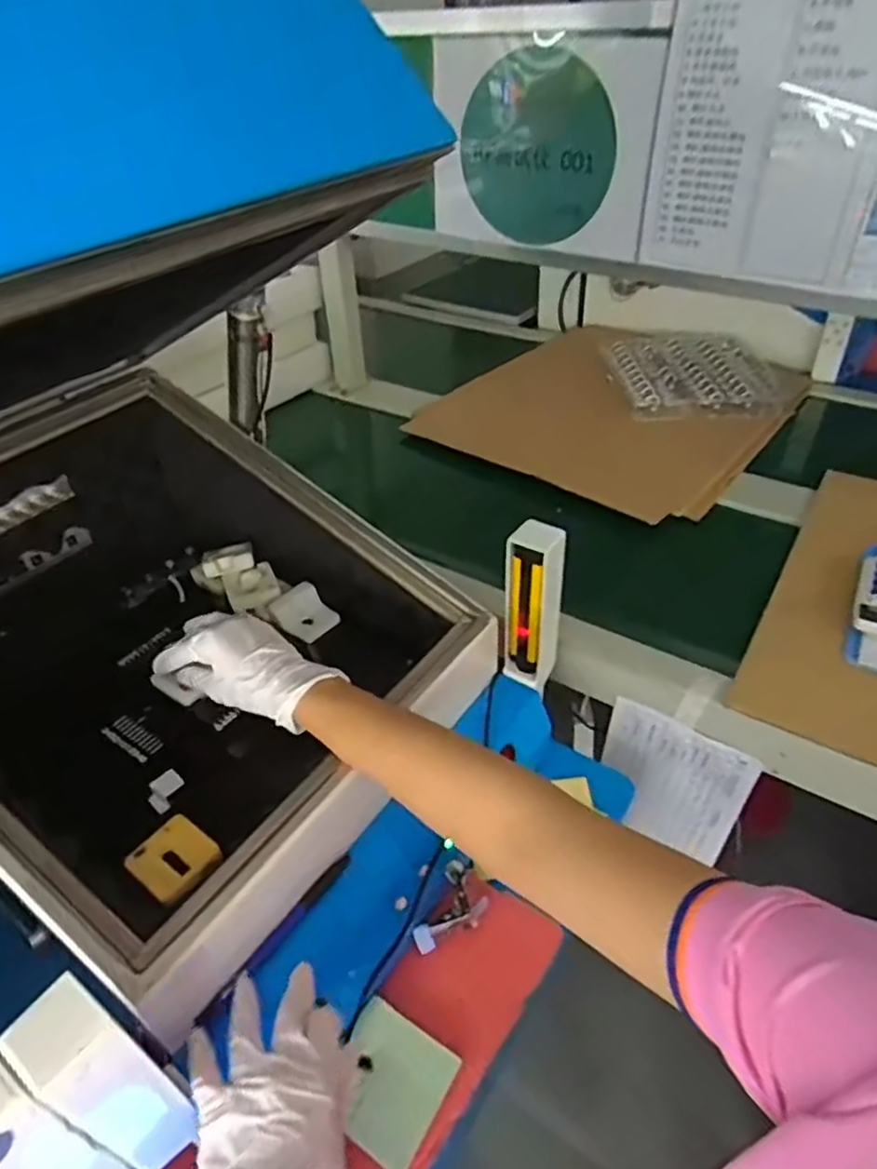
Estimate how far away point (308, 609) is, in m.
0.673
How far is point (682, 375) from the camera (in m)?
1.058
